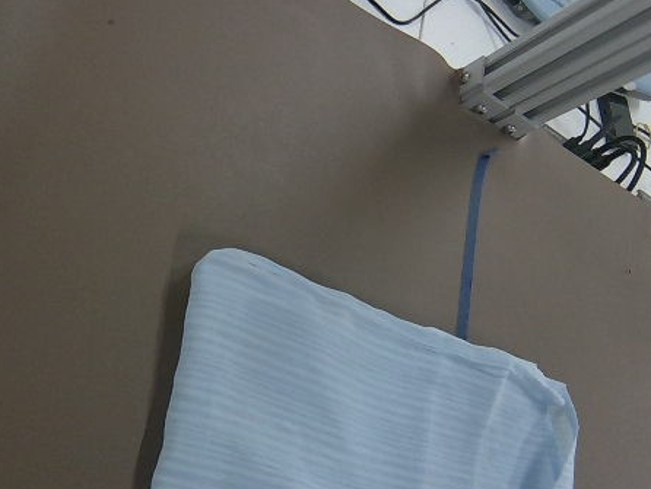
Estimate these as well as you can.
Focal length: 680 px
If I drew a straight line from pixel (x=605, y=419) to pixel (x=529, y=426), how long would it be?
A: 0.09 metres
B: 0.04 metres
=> A
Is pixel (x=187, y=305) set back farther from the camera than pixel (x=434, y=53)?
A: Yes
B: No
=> B
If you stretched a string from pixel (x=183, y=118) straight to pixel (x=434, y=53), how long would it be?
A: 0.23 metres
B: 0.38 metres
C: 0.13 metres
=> A
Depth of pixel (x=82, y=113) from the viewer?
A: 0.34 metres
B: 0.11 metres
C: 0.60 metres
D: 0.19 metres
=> A
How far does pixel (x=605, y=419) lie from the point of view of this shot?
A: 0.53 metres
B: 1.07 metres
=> A
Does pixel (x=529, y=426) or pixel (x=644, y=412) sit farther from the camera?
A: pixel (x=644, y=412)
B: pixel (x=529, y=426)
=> A
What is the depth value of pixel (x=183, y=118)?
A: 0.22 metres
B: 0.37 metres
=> B
